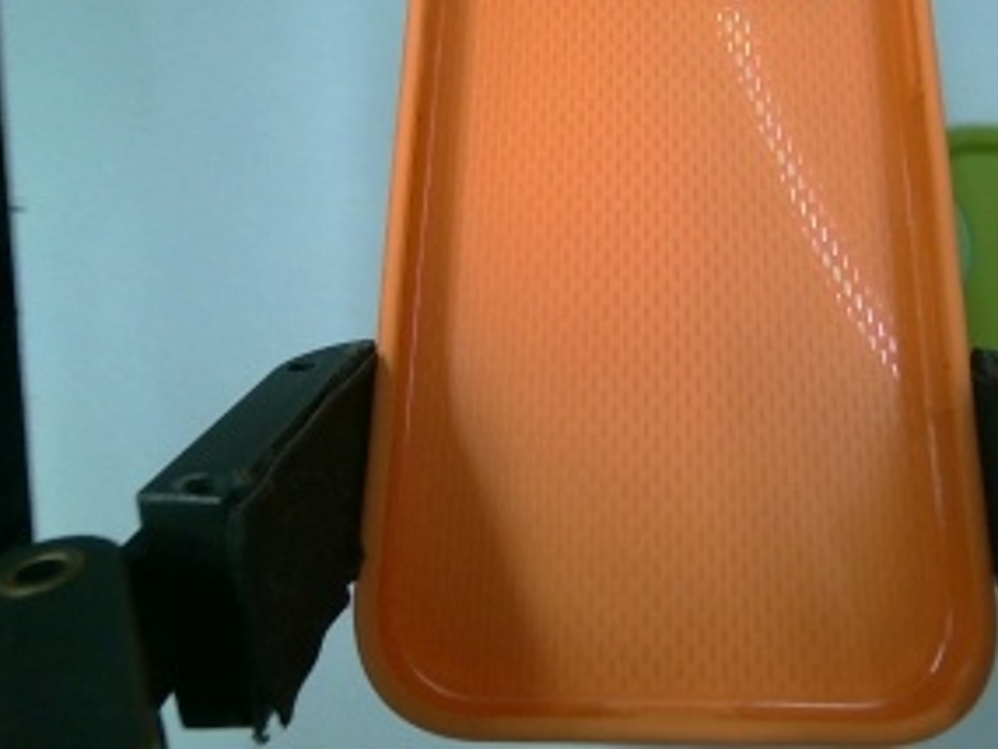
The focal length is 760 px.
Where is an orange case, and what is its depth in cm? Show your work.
Position in the image: (677, 547)
Edges: (383, 325), (961, 325)
Size in the image = 961 − 383 = 578 px
Actual size ≈ 6.5 cm
Depth = focal length × actual size ÷ size in the image = 760 × 6.5 ÷ 578 = 8.5 cm
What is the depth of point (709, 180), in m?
0.096
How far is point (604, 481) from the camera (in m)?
0.086
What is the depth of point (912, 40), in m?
0.097
